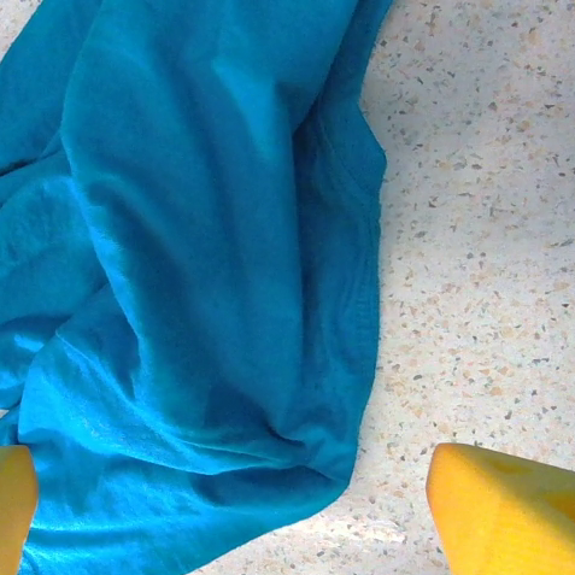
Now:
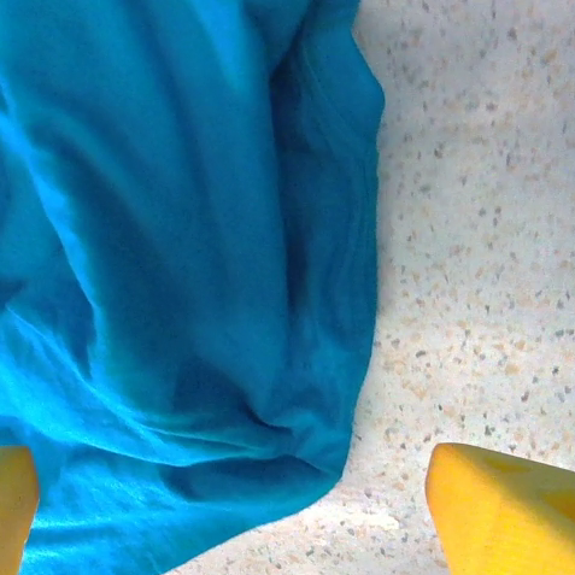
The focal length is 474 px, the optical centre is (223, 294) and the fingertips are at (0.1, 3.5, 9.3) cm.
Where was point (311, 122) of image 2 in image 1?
[325, 178]
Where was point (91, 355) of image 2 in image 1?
[134, 378]
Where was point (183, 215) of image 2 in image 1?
[215, 258]
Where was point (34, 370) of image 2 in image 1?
[80, 390]
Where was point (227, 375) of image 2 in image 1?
[250, 395]
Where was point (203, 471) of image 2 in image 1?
[228, 479]
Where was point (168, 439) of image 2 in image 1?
[200, 451]
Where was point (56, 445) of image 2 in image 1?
[93, 456]
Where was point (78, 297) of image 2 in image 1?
[122, 328]
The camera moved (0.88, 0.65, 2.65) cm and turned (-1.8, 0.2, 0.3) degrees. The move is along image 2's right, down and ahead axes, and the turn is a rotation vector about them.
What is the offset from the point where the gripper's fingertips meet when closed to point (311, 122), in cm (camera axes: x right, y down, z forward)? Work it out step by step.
Match in image 1: (325, 178)
Lens distortion: small
Corrected for the turn = (325, 178) rotated by (1.8, -0.2, -0.3) degrees = (323, 162)
Parallax in y = 162 - 122 = 40 px
Pixels from centre = 162 - 294 = -132 px
Depth = (focal length * move down - pixels from centre * move ahead) / parallax = (474 * 0.65 - (-132) * 2.65) / 40 = (308.1 - (-349.8)) / 40 = 657.9 / 40 = 16.4 cm
Right of the camera = (x - centre x) * depth / focal length = (311 - 223) * 16.4 / 474 = 3.0 cm
Down from the camera = (y - centre y) * depth / focal length = (122 - 294) * 16.4 / 474 = -6.0 cm
From the fingertips = (right, down, depth) - fingertips = (3.0, -6.0, 16.4) - (0.1, 3.5, 9.3) = (2.9, -9.5, 7.1) cm
Is that point where the fingertips would close? no
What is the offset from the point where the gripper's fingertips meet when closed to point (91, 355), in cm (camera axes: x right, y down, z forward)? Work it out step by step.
Match in image 1: (134, 378)
Lens distortion: small
Corrected for the turn = (134, 378) rotated by (1.8, -0.2, -0.3) degrees = (133, 363)
Parallax in x = 133 - 91 = 42 px
Pixels from centre = 133 - 223 = -90 px
Depth = (focal length * move right - pixels from centre * move ahead) / parallax = (474 * 0.88 - (-90) * 2.65) / 42 = (417.12 - (-238.5)) / 42 = 655.62 / 42 = 15.6 cm
Right of the camera = (x - centre x) * depth / focal length = (91 - 223) * 15.6 / 474 = -4.3 cm
Down from the camera = (y - centre y) * depth / focal length = (355 - 294) * 15.6 / 474 = 2.0 cm
From the fingertips = (right, down, depth) - fingertips = (-4.3, 2.0, 15.6) - (0.1, 3.5, 9.3) = (-4.4, -1.5, 6.3) cm
Is that point where the fingertips would close? no
